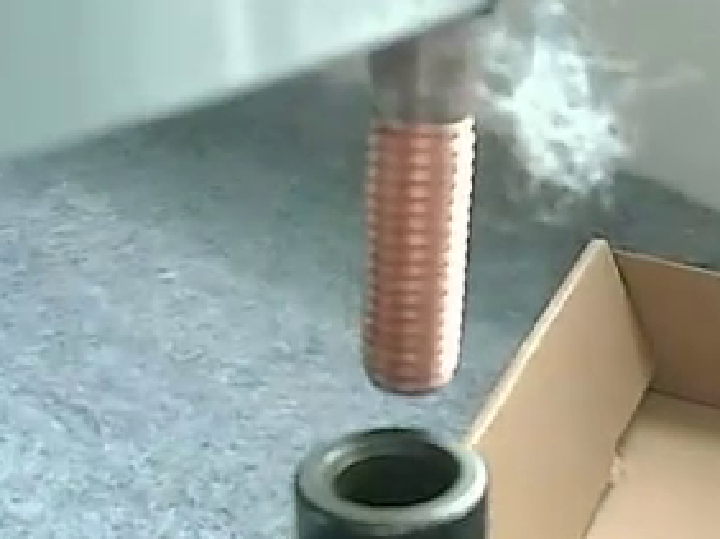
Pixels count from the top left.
**Depth reading at the surface at (639,144)? Measure in m. Number only.**
0.549

**Tell me how far into the scene the surface at (458,427) sits, measured from the camera. Measure in m. Number only.**
0.372

**Camera distance of the surface at (483,259)? Measure in m. Number only.**
0.479

**Which has more distance from the camera: the surface at (509,392) or the surface at (391,80)?**
surface at (509,392)

